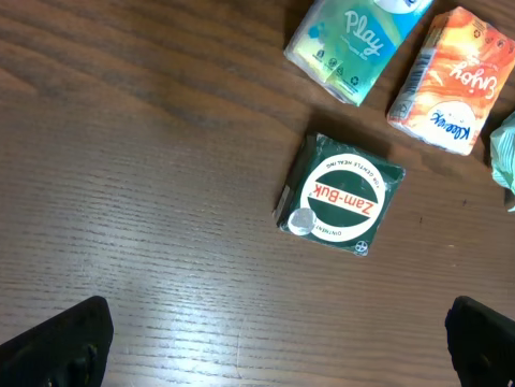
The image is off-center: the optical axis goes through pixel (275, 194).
Find the displacement vector from the gripper fingertips to the teal Play tissue pack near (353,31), in cm, with components along the camera axes, x right, y down, z forward. (4.1, -11.9, 8.6)
